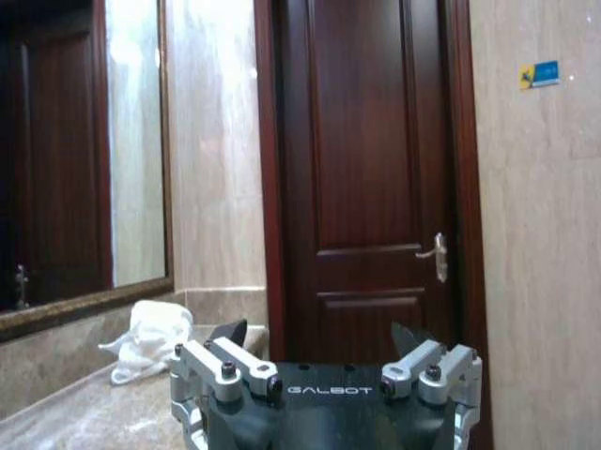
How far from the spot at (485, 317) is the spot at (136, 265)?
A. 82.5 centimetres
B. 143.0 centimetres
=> B
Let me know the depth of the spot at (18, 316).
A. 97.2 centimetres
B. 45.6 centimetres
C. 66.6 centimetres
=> C
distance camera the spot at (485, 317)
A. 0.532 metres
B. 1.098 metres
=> B
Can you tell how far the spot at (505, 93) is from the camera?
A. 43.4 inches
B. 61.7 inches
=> A
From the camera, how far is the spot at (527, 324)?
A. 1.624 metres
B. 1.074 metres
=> B
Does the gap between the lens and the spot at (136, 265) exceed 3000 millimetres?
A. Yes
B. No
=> B
